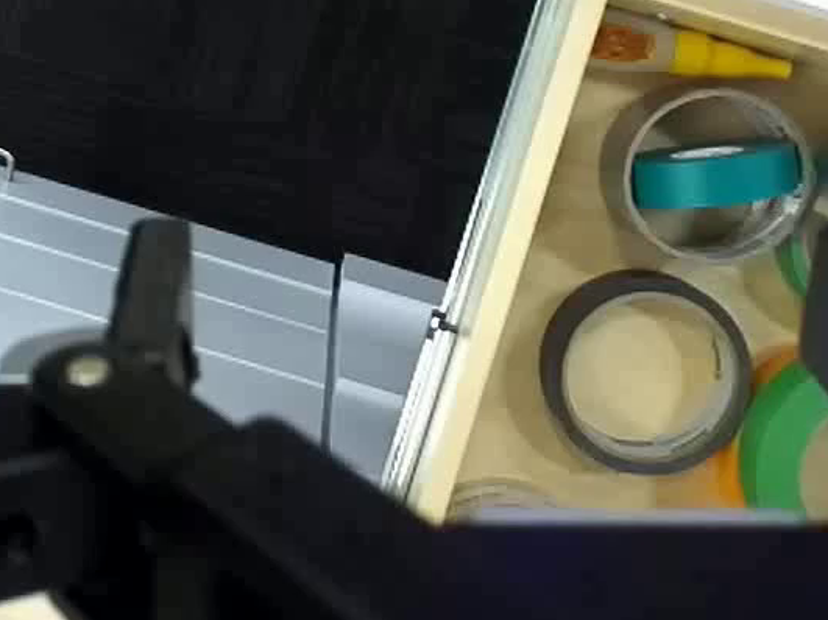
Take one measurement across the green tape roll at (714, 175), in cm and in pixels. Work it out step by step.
Actual span ≈ 7.0 cm
Edges: (632, 182), (801, 169)
Span in pixels = √((801 - 632)² + (182 - 169)²) = 169 px
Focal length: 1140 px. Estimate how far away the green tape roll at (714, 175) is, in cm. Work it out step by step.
Distance from the camera = focal length × actual span / span in pixels = 1140 × 7.0 / 169 = 47.2 cm
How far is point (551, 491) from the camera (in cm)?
56.8
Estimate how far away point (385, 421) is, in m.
0.71
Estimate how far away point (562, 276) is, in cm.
56.0
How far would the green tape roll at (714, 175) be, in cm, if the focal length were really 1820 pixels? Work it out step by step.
Distance from the camera = focal length × actual span / span in pixels = 1820 × 7.0 / 169 = 75.4 cm
